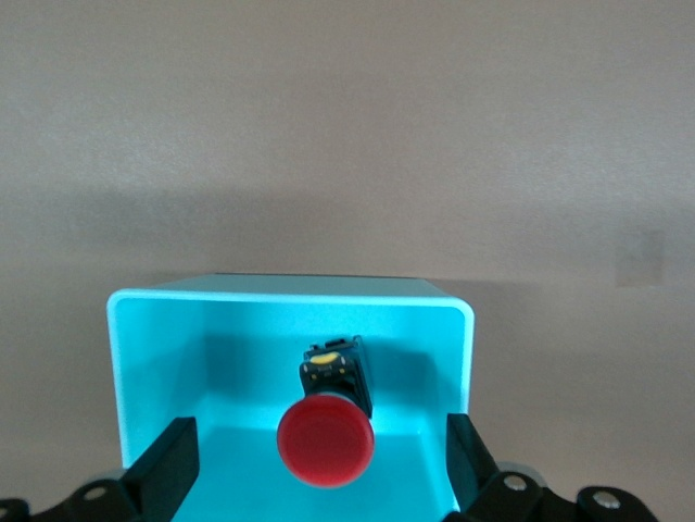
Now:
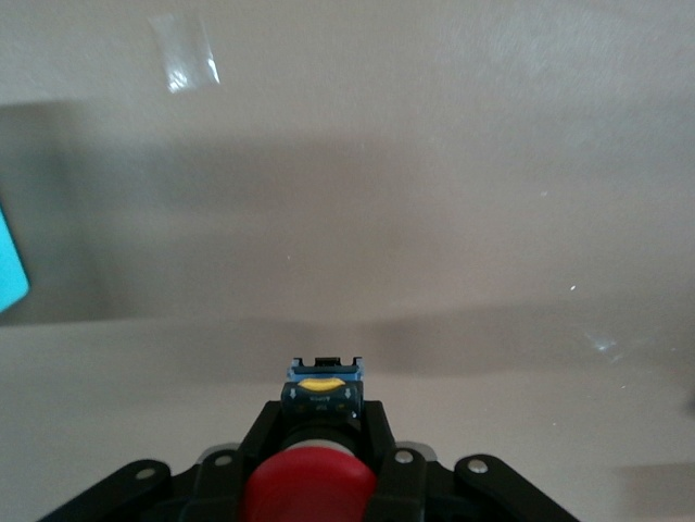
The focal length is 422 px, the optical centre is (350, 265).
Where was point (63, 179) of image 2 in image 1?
[490, 340]
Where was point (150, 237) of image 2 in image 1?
[550, 396]
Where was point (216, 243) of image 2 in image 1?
[608, 407]
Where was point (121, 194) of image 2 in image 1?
[537, 357]
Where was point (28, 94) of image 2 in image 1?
[489, 271]
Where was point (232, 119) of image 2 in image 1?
[658, 311]
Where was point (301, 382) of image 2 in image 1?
moved
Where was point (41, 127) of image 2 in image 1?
[489, 297]
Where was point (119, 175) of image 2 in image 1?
[542, 343]
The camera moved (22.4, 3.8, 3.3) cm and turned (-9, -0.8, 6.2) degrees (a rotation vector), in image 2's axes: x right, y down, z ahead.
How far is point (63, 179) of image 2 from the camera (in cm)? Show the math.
Match in image 1: (490, 340)
Lens distortion: small
With the camera's turn undone = (490, 340) rotated by (9, 0.8, -6.2) degrees = (498, 258)
Disparity in x = 498 − 63 = 435 px
Pixels from centre = 498 − 350 = 148 px
Depth = (focal length × move right − pixels from centre × move ahead) / disparity = (422 × 22.4 − 148 × 3.3) / 435 = (9452.8 − 488.4) / 435 = 8964.4 / 435 = 20.6 cm
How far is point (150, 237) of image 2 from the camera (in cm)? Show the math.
Match in image 1: (550, 396)
Lens distortion: small
With the camera's turn undone = (550, 396) rotated by (9, 0.8, -6.2) degrees = (560, 305)
Disparity in x = 560 − 150 = 410 px
Pixels from centre = 560 − 350 = 210 px
Depth = (focal length × move right − pixels from centre × move ahead) / disparity = (422 × 22.4 − 210 × 3.3) / 410 = (9452.8 − 693) / 410 = 8759.8 / 410 = 21.4 cm
